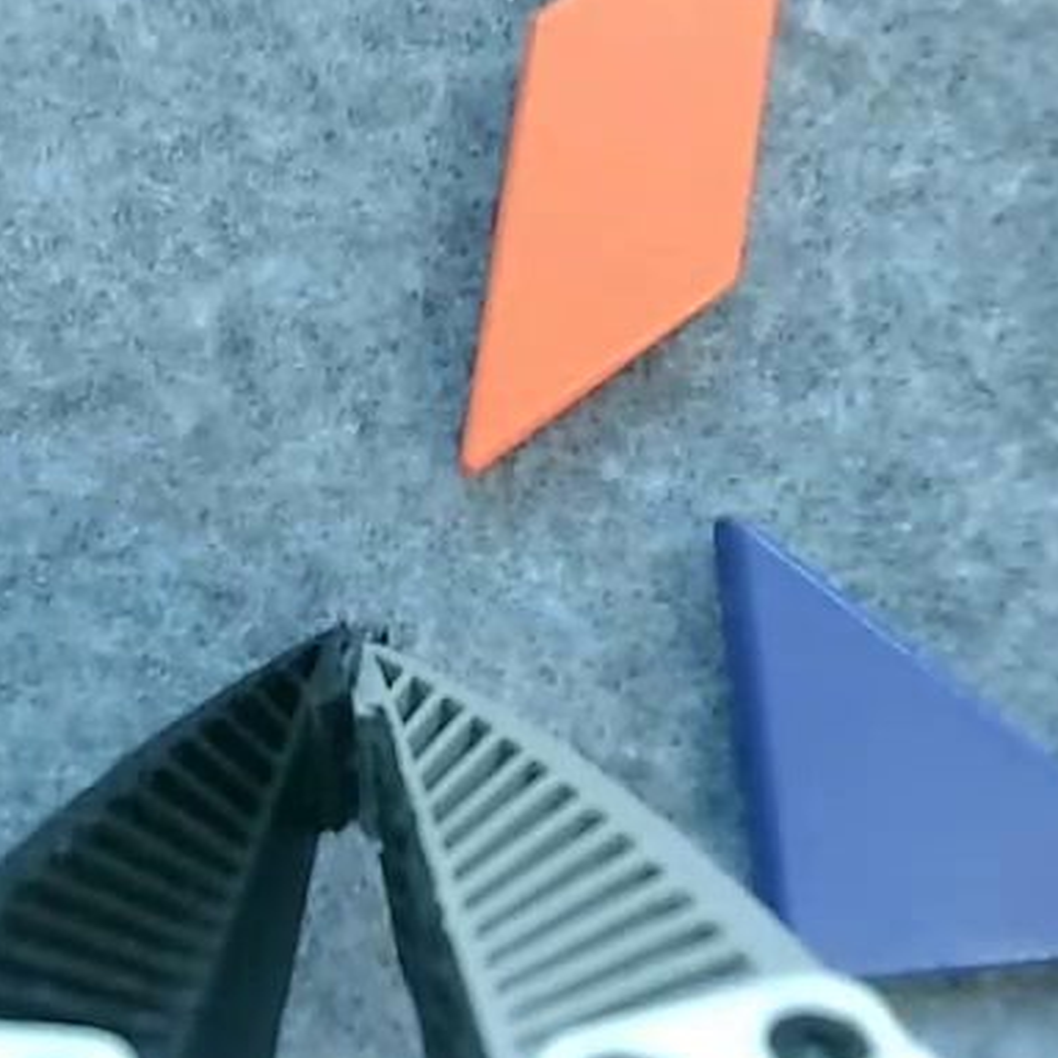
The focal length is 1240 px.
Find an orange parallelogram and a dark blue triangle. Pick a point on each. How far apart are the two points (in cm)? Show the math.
Orange parallelogram: at (631, 167), depth ≈ 12.5 cm
Dark blue triangle: at (926, 838), depth ≈ 12.0 cm
Offset across the image ≈ 7.1 cm
Depth offset = 12.5 - 12.0 = 0.5 cm
Total distance = √(offset across the image² + depth offset²) = √(7.1² + 0.5²) = 7.1 cm
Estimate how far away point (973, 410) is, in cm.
13.2
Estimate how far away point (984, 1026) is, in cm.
12.6
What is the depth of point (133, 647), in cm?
13.2
